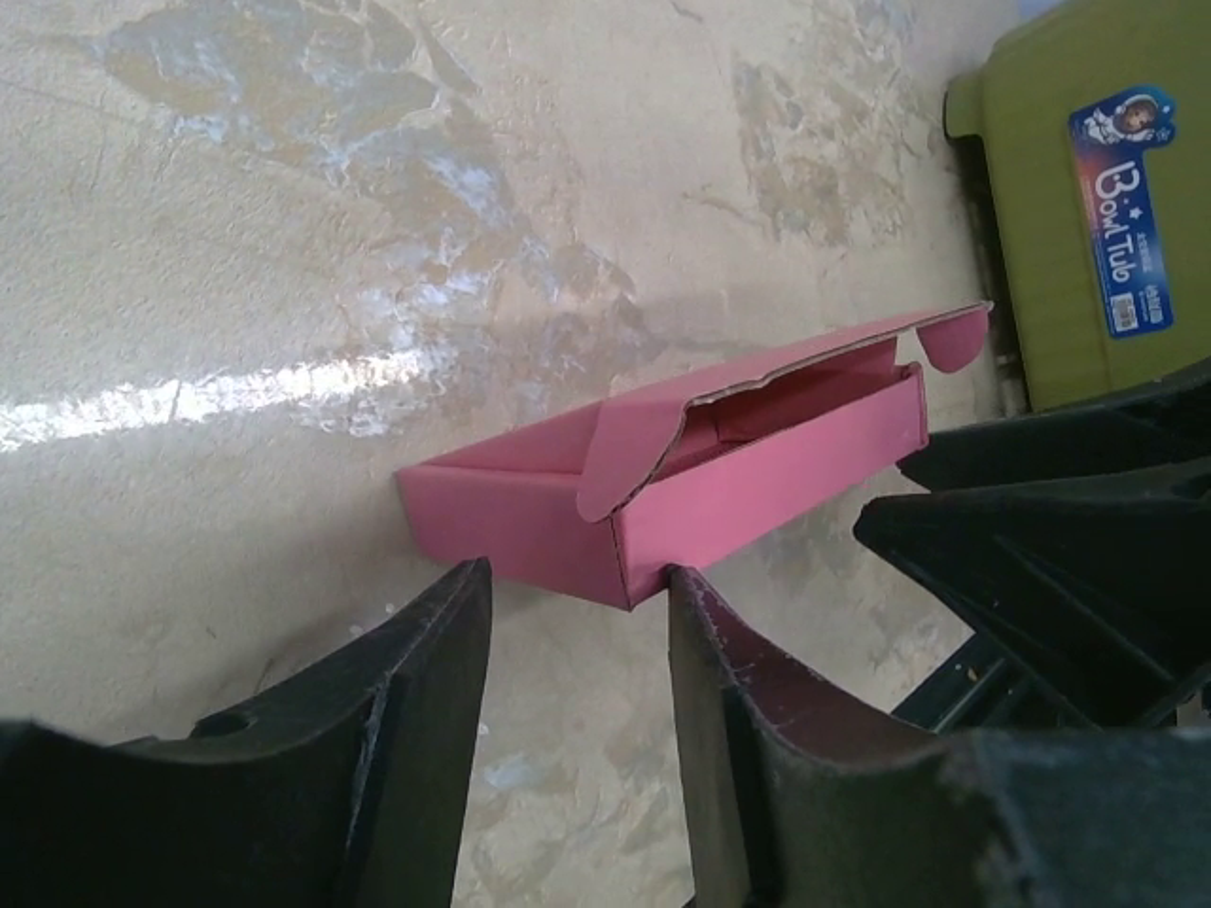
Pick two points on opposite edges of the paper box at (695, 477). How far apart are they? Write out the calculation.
True span ≈ 14.2 cm
Edge pixels: (447, 562), (924, 400)
Span in pixels = √((924 − 447)² + (562 − 400)²) = 504 px
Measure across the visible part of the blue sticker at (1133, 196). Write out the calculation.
True span ≈ 12.1 cm
Edge pixels: (1118, 92), (1153, 332)
Span in pixels = √((1153 − 1118)² + (332 − 92)²) = 243 px
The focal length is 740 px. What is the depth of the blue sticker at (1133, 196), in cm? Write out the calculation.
Distance from the camera = focal length × true span / span in pixels = 740 × 12.1 / 243 = 36.8 cm
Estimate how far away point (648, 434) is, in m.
0.139
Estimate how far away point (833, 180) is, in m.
0.353
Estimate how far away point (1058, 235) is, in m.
0.399
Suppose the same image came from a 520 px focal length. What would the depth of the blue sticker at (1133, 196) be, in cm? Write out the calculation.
Distance from the camera = focal length × true span / span in pixels = 520 × 12.1 / 243 = 25.9 cm
